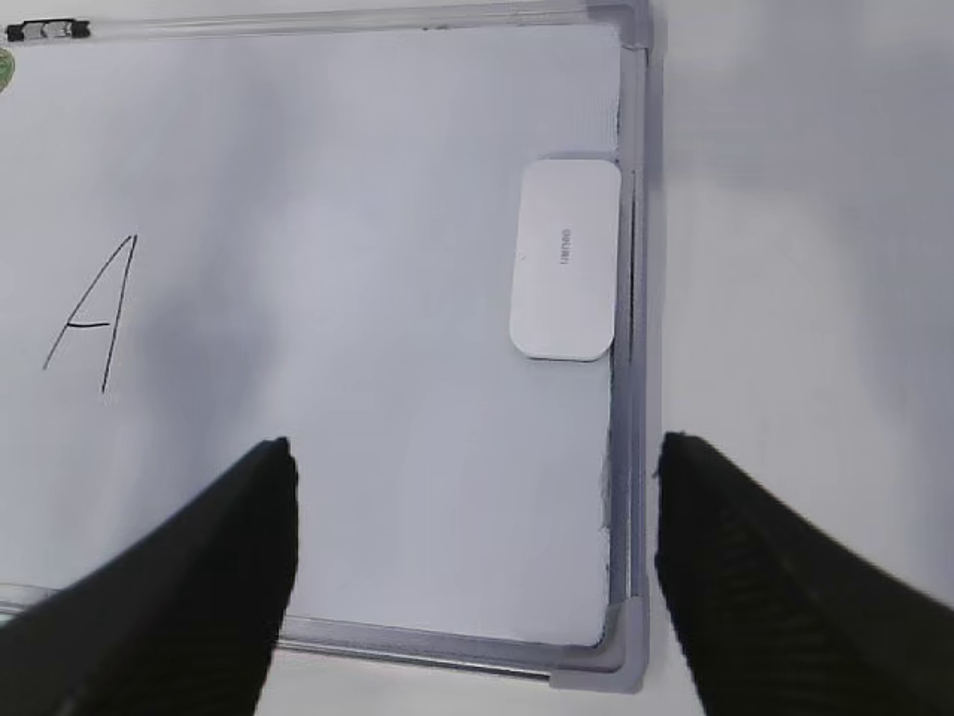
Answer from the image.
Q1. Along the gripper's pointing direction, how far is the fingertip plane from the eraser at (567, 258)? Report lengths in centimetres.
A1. Roughly 31.6 centimetres.

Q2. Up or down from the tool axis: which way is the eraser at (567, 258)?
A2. Go down.

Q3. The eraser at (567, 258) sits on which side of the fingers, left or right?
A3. I'd say right.

